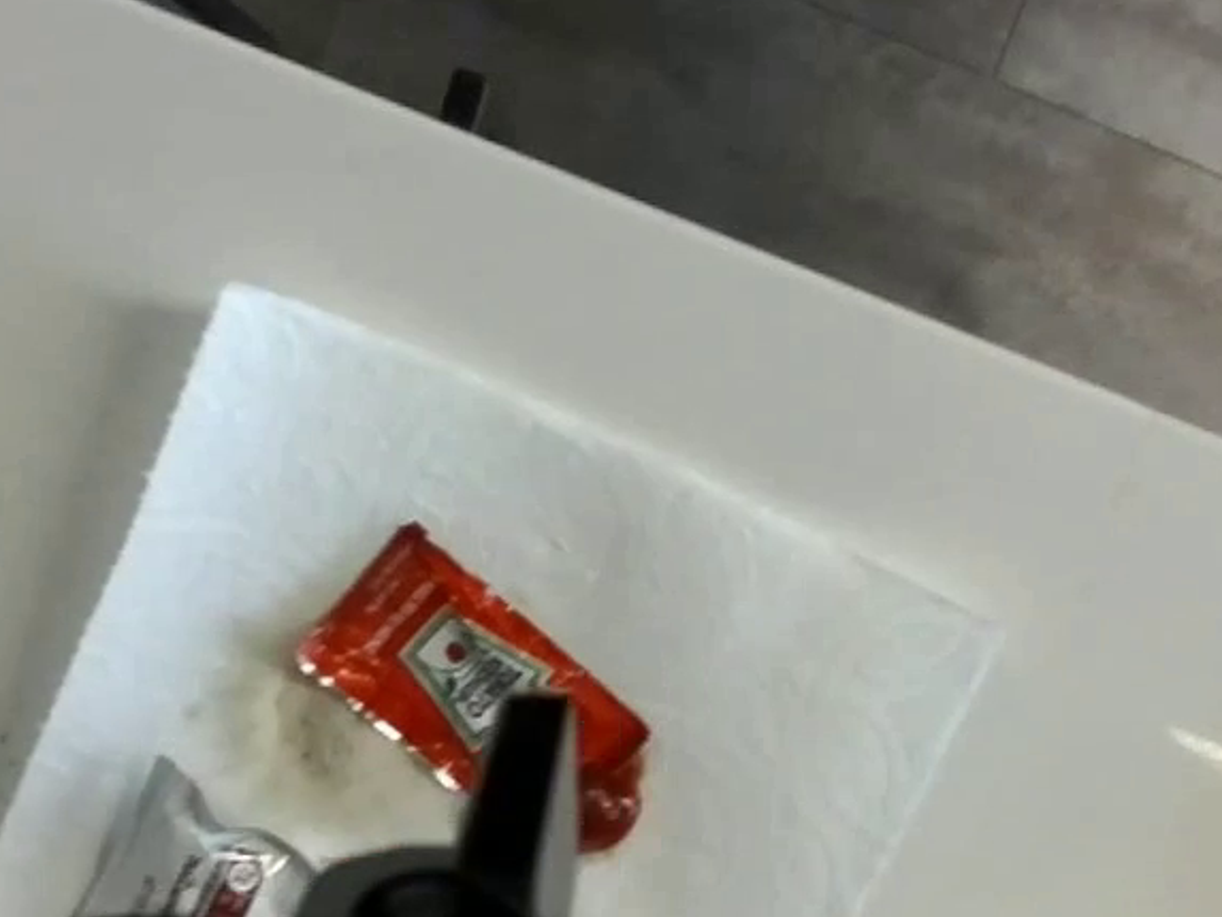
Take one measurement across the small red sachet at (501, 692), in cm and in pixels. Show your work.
Real span ≈ 3.9 cm
Edge pixels: (433, 773), (548, 638)
Span in pixels = √((548 − 433)² + (773 − 638)²) = 177 px
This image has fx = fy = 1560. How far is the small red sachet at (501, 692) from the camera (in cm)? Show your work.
Distance = focal length × real span ÷ span in pixels = 1560 × 3.9 ÷ 177 = 34.4 cm
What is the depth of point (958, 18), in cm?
111.6
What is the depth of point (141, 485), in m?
0.328
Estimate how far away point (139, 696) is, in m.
0.332
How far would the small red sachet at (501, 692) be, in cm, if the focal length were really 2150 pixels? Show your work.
Distance = focal length × real span ÷ span in pixels = 2150 × 3.9 ÷ 177 = 47.4 cm
